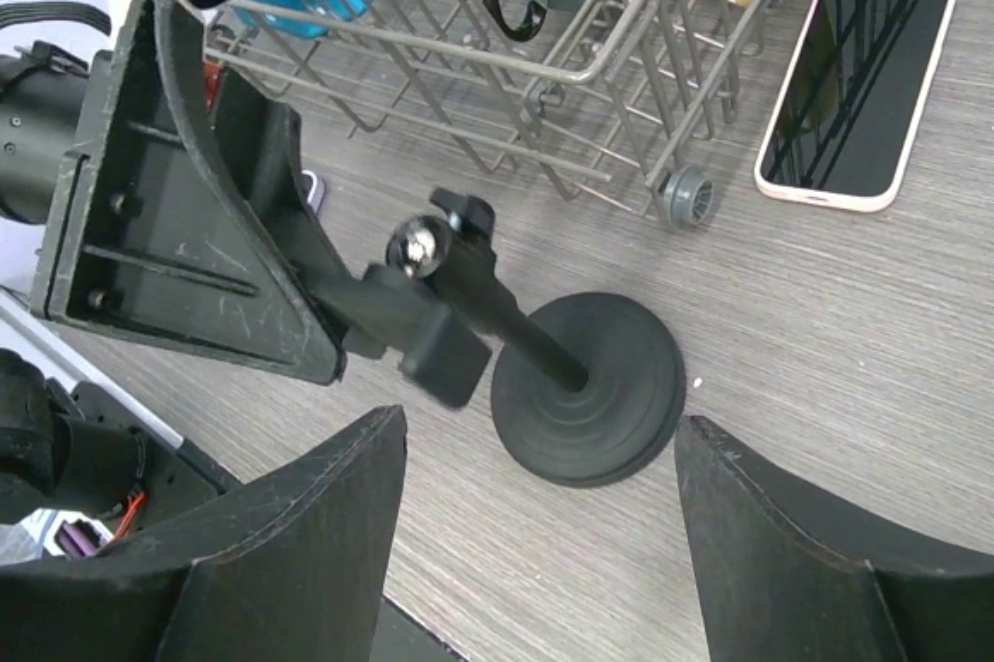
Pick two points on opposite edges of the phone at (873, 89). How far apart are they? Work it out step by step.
Actual size ≈ 7.7 cm
Edges: (791, 63), (923, 105)
Apparent size = sqrt((923 - 791)^2 + (105 - 63)^2) = 139 px
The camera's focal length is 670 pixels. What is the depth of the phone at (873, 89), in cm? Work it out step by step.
Depth = focal length * actual size / apparent size = 670 * 7.7 / 139 = 37.1 cm
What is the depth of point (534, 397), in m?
0.372
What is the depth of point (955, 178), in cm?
34.6
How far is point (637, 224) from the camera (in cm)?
40.5
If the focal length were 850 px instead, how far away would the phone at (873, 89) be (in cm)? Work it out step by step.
Depth = focal length * actual size / apparent size = 850 * 7.7 / 139 = 47.1 cm
